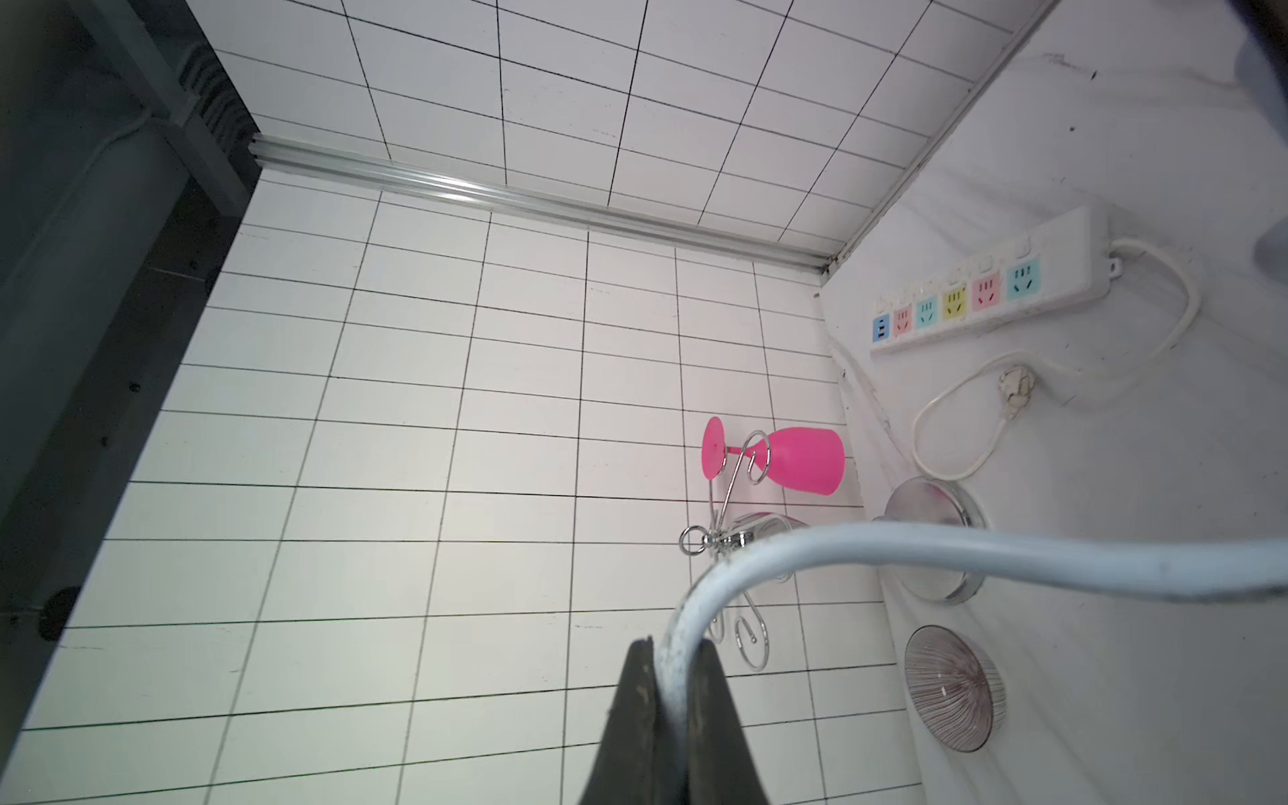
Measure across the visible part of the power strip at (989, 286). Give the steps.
Real size ≈ 8.0 cm
Opposite edges: (980, 253), (1000, 324)
Apparent size = √((1000 − 980)² + (324 − 253)²) = 74 px
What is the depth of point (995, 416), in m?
0.512
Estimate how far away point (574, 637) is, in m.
0.537
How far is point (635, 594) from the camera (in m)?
0.576
